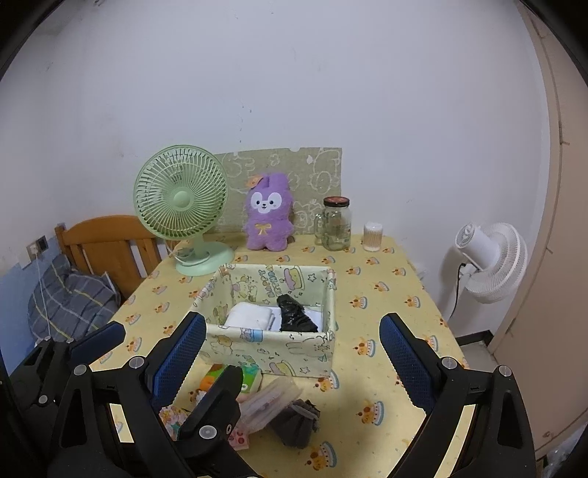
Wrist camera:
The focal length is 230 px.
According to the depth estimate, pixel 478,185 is 60.3 cm from the camera.
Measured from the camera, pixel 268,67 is 50.3 cm away.
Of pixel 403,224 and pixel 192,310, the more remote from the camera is pixel 403,224.
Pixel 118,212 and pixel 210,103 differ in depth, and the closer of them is pixel 210,103.
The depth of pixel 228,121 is 58.7 cm.
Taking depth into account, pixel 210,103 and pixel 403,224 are 74.6 cm apart.
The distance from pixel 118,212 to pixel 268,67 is 78.7 cm.
